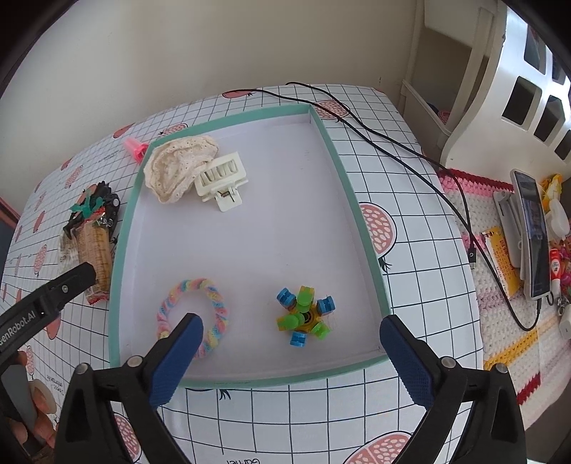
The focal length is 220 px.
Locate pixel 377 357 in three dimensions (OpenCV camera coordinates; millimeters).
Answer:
(62, 74, 133)

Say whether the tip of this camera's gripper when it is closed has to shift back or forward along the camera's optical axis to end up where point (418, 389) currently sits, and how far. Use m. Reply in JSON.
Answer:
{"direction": "back", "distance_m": 0.068}

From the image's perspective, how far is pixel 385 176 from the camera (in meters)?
0.218

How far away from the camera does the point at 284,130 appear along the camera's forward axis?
0.836 feet

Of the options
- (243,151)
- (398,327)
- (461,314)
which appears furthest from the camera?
(243,151)

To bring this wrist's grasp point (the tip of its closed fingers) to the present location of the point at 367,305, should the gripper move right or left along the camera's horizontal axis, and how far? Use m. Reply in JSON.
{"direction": "right", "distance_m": 0.061}

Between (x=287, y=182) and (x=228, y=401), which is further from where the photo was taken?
(x=287, y=182)

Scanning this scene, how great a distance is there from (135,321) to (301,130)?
0.293 meters

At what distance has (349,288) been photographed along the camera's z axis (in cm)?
17.0

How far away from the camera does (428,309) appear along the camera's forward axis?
0.520 ft

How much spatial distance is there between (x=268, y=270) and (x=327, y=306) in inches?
2.73

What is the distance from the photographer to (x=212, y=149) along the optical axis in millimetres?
215

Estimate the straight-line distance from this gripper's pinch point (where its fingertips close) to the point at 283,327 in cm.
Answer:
1.1

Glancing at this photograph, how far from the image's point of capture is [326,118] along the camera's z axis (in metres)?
0.268

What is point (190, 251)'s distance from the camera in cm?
19.4

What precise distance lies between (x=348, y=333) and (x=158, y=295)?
0.563ft

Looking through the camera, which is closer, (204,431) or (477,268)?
(204,431)

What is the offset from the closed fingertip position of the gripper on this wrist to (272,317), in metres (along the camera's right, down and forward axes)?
(-0.014, 0.014, 0.036)

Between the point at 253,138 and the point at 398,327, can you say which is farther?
the point at 253,138

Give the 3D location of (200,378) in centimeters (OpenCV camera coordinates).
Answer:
(-7.2, 10.3, 14.7)

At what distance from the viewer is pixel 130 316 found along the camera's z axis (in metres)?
0.168

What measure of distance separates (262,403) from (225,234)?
150 millimetres

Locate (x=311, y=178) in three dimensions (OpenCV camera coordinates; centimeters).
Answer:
(2.3, -7.5, 21.7)

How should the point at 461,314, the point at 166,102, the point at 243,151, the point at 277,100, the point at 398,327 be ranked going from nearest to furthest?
the point at 398,327
the point at 461,314
the point at 243,151
the point at 277,100
the point at 166,102

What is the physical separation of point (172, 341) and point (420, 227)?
221 millimetres

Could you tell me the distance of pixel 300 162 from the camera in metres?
0.228

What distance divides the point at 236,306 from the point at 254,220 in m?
0.080
